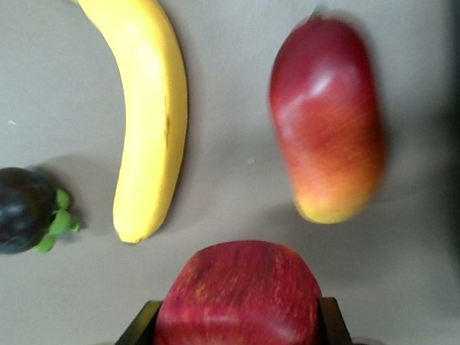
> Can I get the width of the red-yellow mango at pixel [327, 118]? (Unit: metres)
Roughly 0.057 metres.
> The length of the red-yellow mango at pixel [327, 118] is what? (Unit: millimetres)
116 millimetres end to end.
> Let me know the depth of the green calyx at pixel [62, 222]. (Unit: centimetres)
Close to 28.9 centimetres.
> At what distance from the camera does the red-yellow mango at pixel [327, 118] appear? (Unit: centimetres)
Roughly 19.9 centimetres from the viewpoint.
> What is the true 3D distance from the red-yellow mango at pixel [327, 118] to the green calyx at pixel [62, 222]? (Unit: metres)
The distance is about 0.217 metres.
